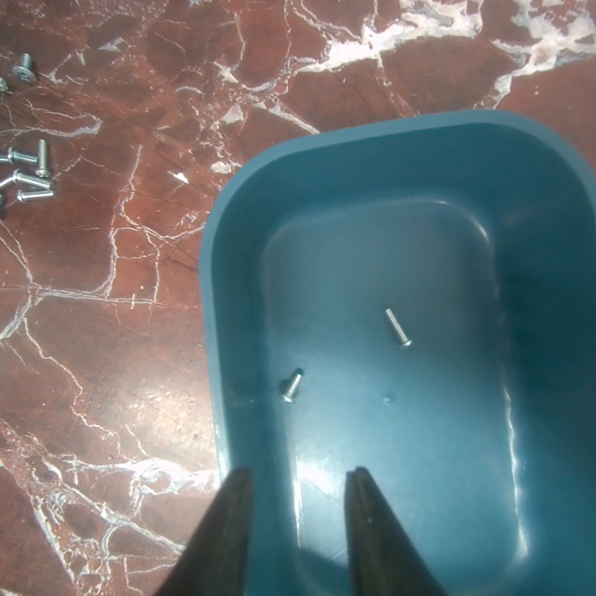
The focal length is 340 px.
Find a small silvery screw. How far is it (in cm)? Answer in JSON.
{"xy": [402, 338], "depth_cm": 19.6}
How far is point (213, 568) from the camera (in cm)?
6.1
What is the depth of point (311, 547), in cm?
19.8
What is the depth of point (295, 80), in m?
0.209
